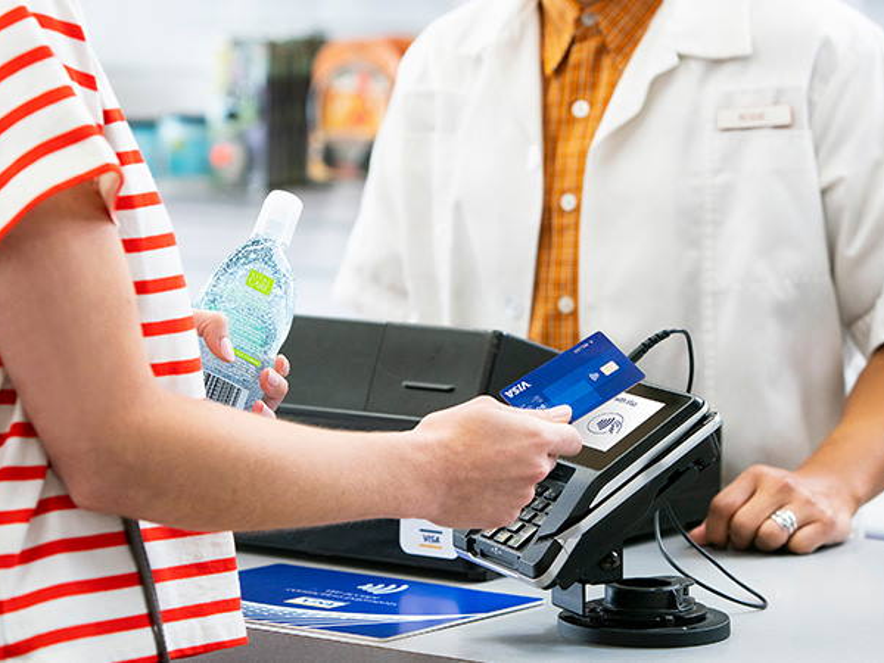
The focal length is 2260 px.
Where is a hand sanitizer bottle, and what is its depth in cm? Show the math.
Position in the image: (252, 304)
Edges: (229, 404), (280, 192)
Apparent size = sqrt((280 - 229)^2 + (404 - 192)^2) = 218 px
Real size ≈ 14.6 cm
Depth = focal length * real size / apparent size = 2260 * 14.6 / 218 = 151.4 cm
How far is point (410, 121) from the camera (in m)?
2.250
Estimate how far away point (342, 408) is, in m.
1.748
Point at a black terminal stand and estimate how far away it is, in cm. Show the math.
Position in the image: (637, 594)
Edges: (609, 644), (716, 432)
Apparent size = sqrt((716 - 609)^2 + (644 - 432)^2) = 237 px
Real size ≈ 15.7 cm
Depth = focal length * real size / apparent size = 2260 * 15.7 / 237 = 149.7 cm
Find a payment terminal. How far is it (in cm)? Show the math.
Position in the image: (601, 489)
Edges: (498, 572), (702, 401)
Apparent size = sqrt((702 - 498)^2 + (572 - 401)^2) = 266 px
Real size ≈ 17.4 cm
Depth = focal length * real size / apparent size = 2260 * 17.4 / 266 = 147.8 cm
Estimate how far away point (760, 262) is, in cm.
201.0
